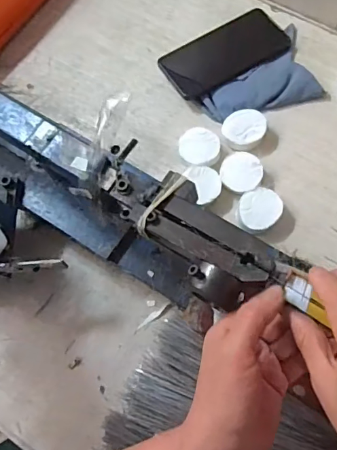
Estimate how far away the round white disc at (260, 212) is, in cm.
49.6
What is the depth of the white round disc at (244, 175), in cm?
51.2
